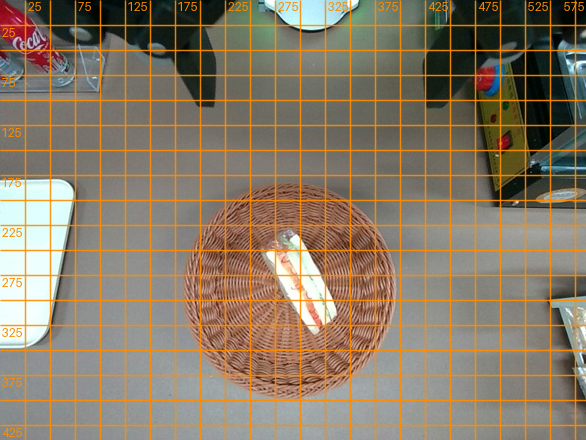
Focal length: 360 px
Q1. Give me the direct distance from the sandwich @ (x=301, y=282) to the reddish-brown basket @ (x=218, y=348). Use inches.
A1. 5.7 inches.

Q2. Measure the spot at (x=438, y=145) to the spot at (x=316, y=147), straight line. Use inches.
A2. 8.4 inches.

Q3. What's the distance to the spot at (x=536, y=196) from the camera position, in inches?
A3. 20.7 inches.

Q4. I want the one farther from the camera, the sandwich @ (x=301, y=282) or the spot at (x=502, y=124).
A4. The spot at (x=502, y=124).

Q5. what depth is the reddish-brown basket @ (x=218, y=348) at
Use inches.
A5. 18.6 inches.

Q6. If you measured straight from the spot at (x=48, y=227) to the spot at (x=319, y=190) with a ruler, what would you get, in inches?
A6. 17.5 inches.

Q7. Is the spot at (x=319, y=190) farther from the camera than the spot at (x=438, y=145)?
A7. No.

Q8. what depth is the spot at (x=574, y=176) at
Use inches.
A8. 18.0 inches.

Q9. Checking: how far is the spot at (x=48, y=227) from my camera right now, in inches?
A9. 22.6 inches.

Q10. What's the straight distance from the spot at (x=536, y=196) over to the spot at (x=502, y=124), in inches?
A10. 4.7 inches.

